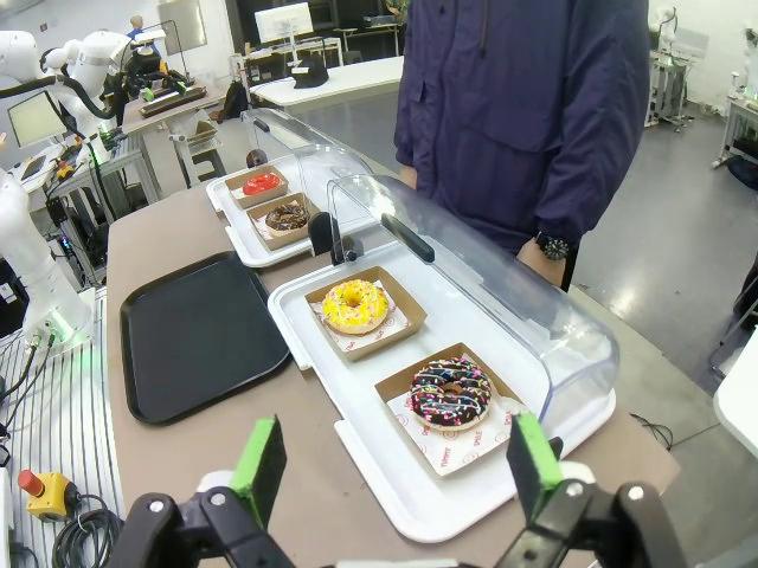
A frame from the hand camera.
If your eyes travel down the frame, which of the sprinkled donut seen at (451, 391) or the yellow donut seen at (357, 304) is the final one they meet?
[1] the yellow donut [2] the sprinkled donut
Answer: [2] the sprinkled donut
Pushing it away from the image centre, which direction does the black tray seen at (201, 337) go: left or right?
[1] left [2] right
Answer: [1] left
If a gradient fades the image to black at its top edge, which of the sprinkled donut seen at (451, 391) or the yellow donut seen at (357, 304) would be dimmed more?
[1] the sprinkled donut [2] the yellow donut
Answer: [2] the yellow donut
